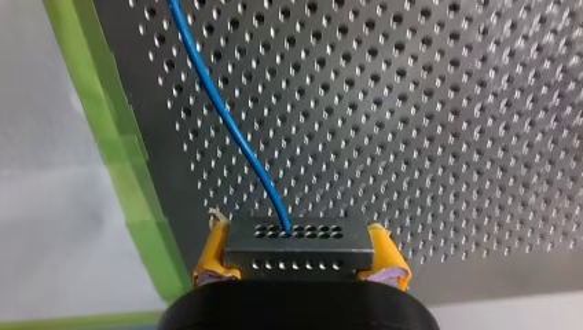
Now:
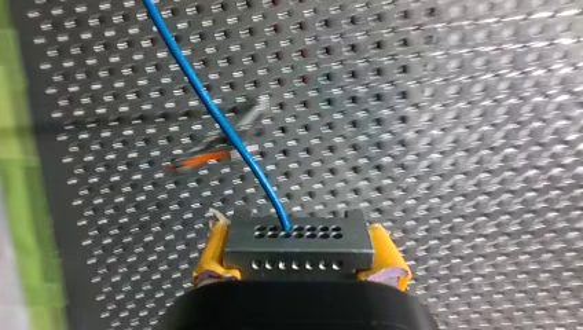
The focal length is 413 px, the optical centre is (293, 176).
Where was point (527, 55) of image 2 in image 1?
out of view
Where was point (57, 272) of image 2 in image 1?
[131, 124]
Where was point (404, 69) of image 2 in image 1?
out of view
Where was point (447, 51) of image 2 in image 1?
out of view
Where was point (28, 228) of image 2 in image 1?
[90, 74]
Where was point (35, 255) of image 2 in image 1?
[103, 106]
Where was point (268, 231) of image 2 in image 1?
on the gripper
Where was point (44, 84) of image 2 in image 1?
out of view
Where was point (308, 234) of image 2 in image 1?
on the gripper
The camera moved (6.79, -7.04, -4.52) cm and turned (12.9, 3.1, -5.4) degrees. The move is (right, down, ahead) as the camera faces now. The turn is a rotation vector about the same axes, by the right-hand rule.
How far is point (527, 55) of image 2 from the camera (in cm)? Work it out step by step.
Match in image 1: out of view, so can't triangulate
Depth ≈ 31.6 cm
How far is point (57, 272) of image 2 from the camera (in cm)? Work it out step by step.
Match in image 1: (131, 124)
Lens distortion: small
Without the rotation = (131, 124) rotated by (-12.9, -3.1, 5.4) degrees = (107, 201)
Disparity in y = 201 − 272 = -71 px
Pixels from centre = 201 − 176 = 25 px
Depth = (focal length × move down − pixels from centre × move ahead) / disparity = (413 × (-7.04) − 25 × (-4.52)) / (-71) = (-2907.52 − (-113)) / (-71) = -2794.52 / (-71) = 39.4 cm
